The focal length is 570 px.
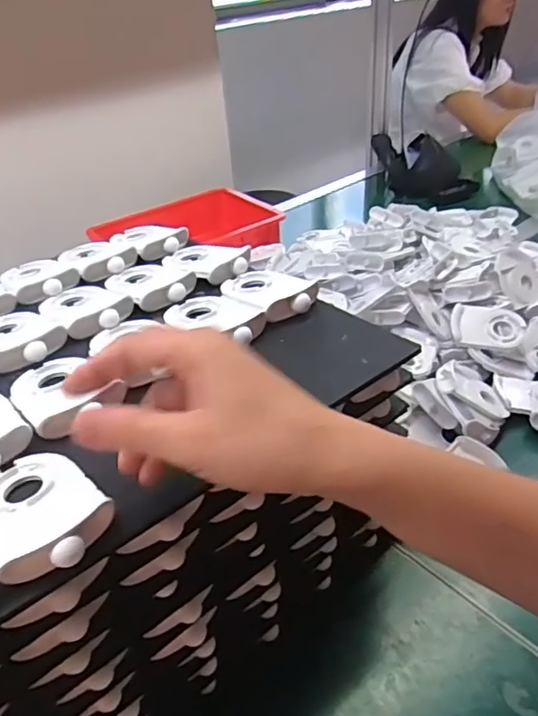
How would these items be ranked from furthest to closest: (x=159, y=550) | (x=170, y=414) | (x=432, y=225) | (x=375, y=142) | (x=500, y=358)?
(x=375, y=142) > (x=432, y=225) > (x=500, y=358) > (x=159, y=550) > (x=170, y=414)

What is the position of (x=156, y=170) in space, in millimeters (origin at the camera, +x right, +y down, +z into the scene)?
(-281, -470, 1406)

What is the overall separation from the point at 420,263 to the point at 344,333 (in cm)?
44.3

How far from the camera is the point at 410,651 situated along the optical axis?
1.454 feet

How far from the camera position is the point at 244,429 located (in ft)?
0.793

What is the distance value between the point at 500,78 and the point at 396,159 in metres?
0.582

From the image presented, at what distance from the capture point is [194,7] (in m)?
1.233

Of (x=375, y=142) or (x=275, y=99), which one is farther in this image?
(x=275, y=99)

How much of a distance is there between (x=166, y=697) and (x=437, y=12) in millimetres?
1629

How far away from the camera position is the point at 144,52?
1.256 meters

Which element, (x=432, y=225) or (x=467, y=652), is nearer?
(x=467, y=652)

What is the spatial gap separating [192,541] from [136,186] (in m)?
1.231

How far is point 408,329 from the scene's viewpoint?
0.684 m

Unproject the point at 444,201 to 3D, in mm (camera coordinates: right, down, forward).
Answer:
(358, -319, 1153)

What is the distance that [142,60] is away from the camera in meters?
1.263

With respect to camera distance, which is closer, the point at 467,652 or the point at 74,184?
the point at 467,652

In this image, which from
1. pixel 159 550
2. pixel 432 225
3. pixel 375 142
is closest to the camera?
pixel 159 550

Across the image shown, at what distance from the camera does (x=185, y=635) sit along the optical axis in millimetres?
365

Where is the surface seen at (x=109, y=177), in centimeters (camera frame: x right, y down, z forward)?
(-38.9, -44.0, 136.9)

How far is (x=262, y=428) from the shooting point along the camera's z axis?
24.1 cm

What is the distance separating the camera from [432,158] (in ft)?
4.002

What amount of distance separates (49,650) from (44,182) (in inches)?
48.39

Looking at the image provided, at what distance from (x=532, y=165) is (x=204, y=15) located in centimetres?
78.2
